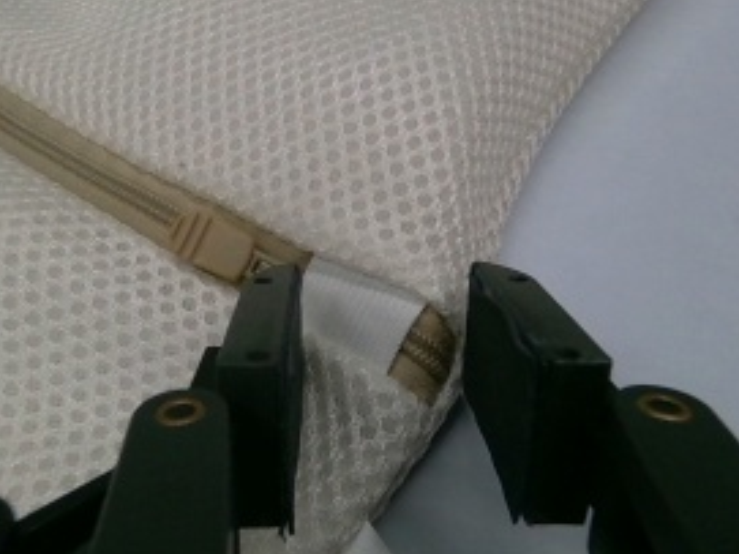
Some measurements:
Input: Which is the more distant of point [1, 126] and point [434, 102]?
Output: Point [1, 126].
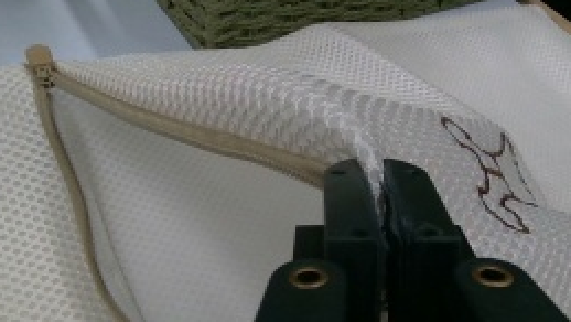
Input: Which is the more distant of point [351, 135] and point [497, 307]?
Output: Point [351, 135].
